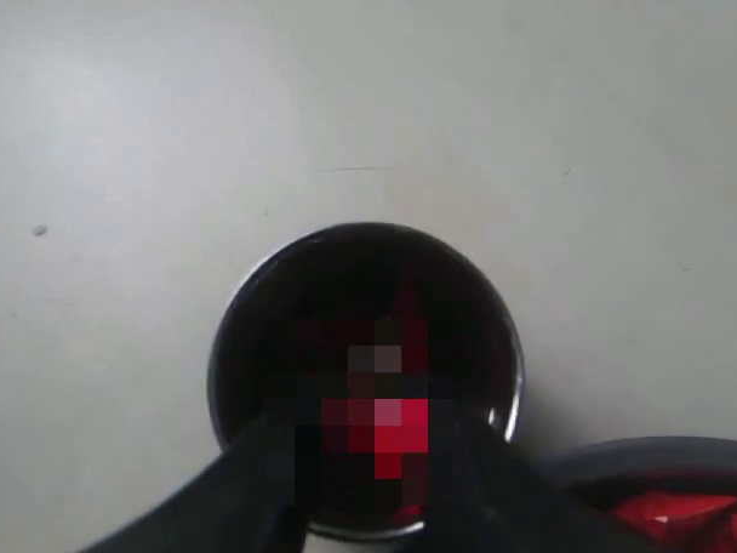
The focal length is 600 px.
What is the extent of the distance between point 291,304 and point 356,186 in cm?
7.6

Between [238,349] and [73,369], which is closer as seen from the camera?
[238,349]

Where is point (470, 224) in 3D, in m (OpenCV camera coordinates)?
(0.037, -0.019, 0.214)

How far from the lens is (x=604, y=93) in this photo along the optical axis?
22.5 centimetres

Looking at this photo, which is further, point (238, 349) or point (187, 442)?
point (187, 442)

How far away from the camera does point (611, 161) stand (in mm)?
218

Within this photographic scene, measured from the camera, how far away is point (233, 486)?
7.7 cm

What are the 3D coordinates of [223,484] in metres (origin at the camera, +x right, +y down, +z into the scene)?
(-0.018, 0.026, 0.078)

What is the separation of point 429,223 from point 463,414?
12.3 centimetres

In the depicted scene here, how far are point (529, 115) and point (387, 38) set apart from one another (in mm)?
63

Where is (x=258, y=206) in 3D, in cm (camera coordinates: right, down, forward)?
(-4.0, -2.5, 21.7)

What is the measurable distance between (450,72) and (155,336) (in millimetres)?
145

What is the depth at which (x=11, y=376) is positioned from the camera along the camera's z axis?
204mm

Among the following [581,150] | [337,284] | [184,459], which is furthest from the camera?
[581,150]

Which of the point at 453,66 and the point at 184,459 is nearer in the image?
the point at 184,459

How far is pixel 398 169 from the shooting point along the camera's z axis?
219 mm

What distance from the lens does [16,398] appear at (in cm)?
20.2

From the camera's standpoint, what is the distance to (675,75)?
8.89 inches

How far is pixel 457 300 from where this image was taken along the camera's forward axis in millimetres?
148

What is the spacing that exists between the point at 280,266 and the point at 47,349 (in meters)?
0.114

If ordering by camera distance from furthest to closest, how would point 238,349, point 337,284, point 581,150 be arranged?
point 581,150 > point 337,284 > point 238,349

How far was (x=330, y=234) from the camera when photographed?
13.7cm

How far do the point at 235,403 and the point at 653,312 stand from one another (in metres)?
0.146
